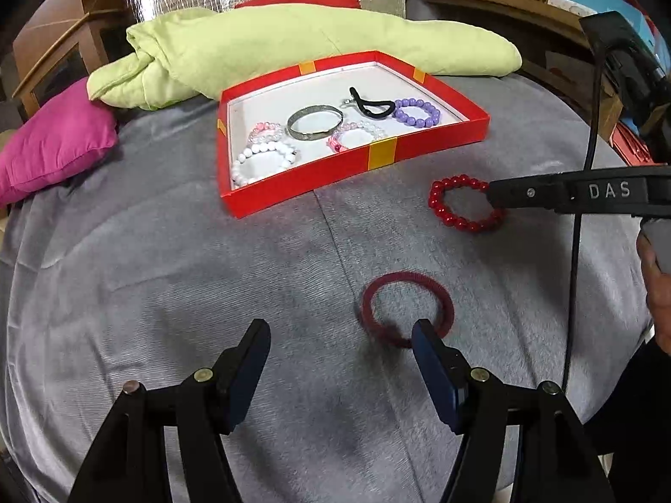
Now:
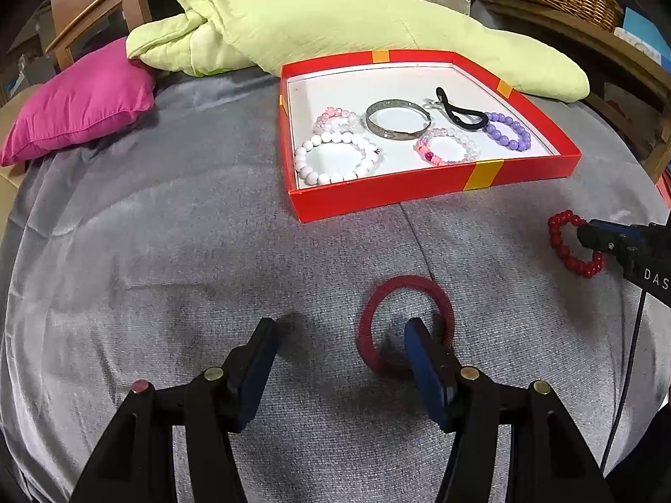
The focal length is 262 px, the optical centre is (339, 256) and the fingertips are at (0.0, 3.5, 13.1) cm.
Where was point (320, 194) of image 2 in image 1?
[246, 193]
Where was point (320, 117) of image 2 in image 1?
[251, 133]
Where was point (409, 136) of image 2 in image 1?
[322, 135]
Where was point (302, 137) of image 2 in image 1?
[238, 151]
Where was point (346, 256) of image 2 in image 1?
[268, 237]
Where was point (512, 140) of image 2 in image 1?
[418, 120]
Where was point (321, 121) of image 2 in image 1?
[252, 136]
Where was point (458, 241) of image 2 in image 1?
[359, 210]
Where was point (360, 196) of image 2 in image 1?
[279, 189]
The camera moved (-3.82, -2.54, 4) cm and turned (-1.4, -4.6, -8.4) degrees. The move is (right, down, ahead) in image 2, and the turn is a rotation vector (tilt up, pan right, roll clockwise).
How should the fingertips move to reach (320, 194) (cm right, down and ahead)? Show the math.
In image 1: (246, 193)
Lens distortion: too large to triangulate
Estimated depth ≈ 15.3 cm
Right of the camera = (x − centre x) × depth ÷ focal length = (320 − 339) × 15.3 ÷ 262 = -1.1 cm
Down from the camera = (y − centre y) × depth ÷ focal length = (194 − 256) × 15.3 ÷ 262 = -3.6 cm
From the fingertips = (right, down, depth) − fingertips = (-1.1, -3.6, 15.3) − (0.0, 3.5, 13.1) = (-1.1, -7.1, 2.2) cm
Between the fingers? no
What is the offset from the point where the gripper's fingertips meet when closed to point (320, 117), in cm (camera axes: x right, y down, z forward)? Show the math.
In image 1: (251, 133)
Lens distortion: too large to triangulate
Estimated depth ≈ 22.6 cm
Right of the camera ≈ -1.8 cm
Down from the camera ≈ -13.2 cm
From the fingertips = (right, down, depth) − fingertips = (-1.8, -13.2, 22.6) − (0.0, 3.5, 13.1) = (-1.8, -16.7, 9.5) cm
Between the fingers? no
